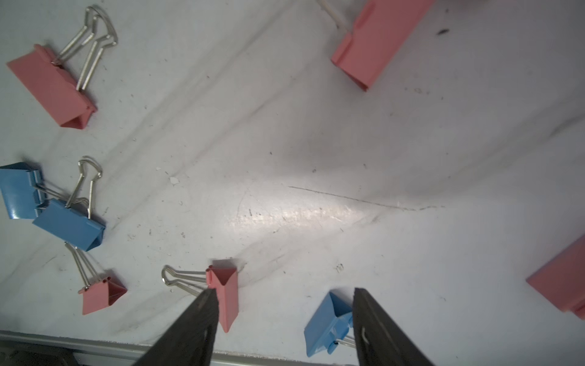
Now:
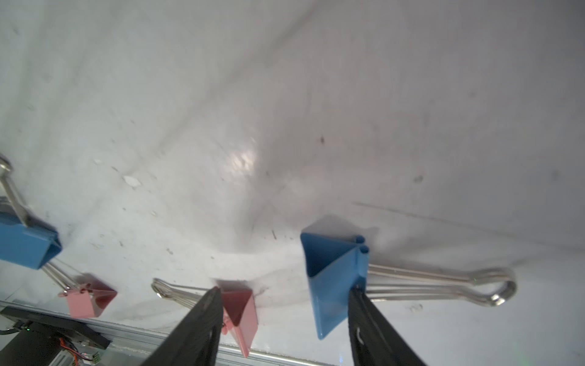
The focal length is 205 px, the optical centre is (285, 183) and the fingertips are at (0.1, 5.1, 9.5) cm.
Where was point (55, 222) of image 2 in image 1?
[108, 216]
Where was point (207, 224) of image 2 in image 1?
[212, 208]
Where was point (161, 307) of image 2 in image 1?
[161, 304]
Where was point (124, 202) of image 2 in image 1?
[164, 195]
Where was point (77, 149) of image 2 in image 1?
[149, 162]
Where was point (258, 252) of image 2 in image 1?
[240, 229]
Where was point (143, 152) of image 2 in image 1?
[185, 162]
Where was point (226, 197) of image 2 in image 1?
[224, 187]
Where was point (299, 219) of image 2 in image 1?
[264, 200]
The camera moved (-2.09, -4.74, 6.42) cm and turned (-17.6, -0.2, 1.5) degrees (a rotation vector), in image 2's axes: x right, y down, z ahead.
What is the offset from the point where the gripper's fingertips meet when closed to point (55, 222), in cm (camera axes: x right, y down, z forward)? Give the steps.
In image 1: (108, 216)
Lens distortion: small
Without the rotation = (108, 216) rotated by (17.6, 0.2, -1.5) degrees = (110, 157)
Shift in y = 157 - 222 = -65 px
Pixels from centre = 157 - 183 = -26 px
Depth = (focal length * move down - pixels from centre * move ahead) / shift = (205 * (-4.74) - (-26) * 6.42) / (-65) = (-971.7 - (-166.92)) / (-65) = -804.78 / (-65) = 12.4 cm
Right of the camera ≈ -14.0 cm
Down from the camera ≈ 2.2 cm
From the fingertips = (right, down, depth) - fingertips = (-14.0, 2.2, 12.4) - (0.1, 5.1, 9.5) = (-14.1, -2.9, 2.9) cm
Would closing now pinch that exact spot? no
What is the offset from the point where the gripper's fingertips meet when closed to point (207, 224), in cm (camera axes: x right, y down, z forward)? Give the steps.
In image 1: (212, 208)
Lens distortion: small
Without the rotation = (212, 208) rotated by (17.6, 0.2, -1.5) degrees = (212, 146)
Shift in y = 146 - 224 = -78 px
Pixels from centre = 146 - 183 = -37 px
Depth = (focal length * move down - pixels from centre * move ahead) / shift = (205 * (-4.74) - (-37) * 6.42) / (-78) = (-971.7 - (-237.54)) / (-78) = -734.16 / (-78) = 9.4 cm
Right of the camera ≈ -3.6 cm
Down from the camera ≈ 1.7 cm
From the fingertips = (right, down, depth) - fingertips = (-3.6, 1.7, 9.4) - (0.1, 5.1, 9.5) = (-3.7, -3.4, -0.1) cm
Would closing now pinch that exact spot? no
